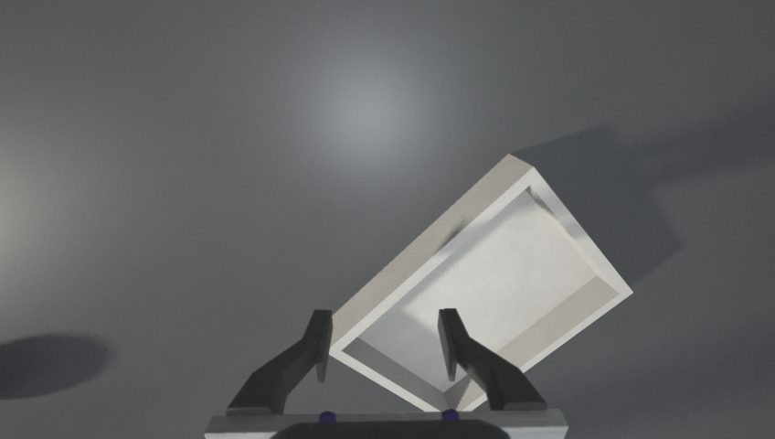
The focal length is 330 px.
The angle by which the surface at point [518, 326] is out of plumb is 90°.
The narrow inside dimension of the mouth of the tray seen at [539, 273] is 10.0 cm.
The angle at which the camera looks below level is 64°.
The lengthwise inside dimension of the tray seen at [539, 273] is 13.4 cm.
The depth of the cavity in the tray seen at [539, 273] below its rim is 1.9 cm.
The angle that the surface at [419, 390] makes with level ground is 90°.
